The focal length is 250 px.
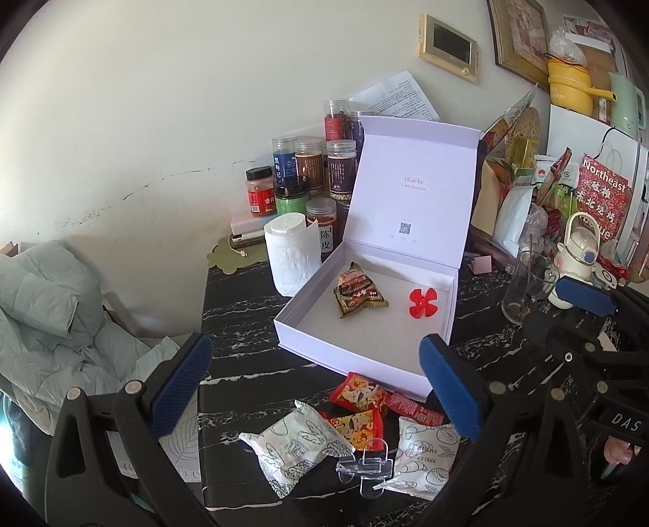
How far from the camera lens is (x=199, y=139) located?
0.480 m

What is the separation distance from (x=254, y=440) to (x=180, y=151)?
581 mm

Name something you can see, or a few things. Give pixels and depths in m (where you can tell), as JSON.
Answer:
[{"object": "cream wall", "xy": [162, 101], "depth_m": 0.403}, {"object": "black marbled tabletop", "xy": [239, 324], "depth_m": 0.393}, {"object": "pale green padded jacket", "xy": [49, 308]}]

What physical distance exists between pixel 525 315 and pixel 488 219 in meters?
0.253

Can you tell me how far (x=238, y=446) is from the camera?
22.7cm

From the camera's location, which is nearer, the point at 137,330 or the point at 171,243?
the point at 171,243

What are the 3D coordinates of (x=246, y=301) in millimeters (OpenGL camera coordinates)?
(-129, -76, -438)

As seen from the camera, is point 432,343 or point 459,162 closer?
point 432,343

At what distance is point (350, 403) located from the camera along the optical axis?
0.830 feet

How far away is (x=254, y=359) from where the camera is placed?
1.102 ft

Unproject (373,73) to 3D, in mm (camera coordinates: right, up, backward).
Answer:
(140, 459, -475)

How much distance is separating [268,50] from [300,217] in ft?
1.327

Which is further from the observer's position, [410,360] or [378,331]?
[378,331]

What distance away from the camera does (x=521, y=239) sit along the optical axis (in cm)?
36.5

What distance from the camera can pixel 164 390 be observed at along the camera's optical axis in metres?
0.063

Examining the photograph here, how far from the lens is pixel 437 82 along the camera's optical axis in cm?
50.5

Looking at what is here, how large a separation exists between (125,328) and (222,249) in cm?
54.2

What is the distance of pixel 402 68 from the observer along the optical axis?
47.3 centimetres
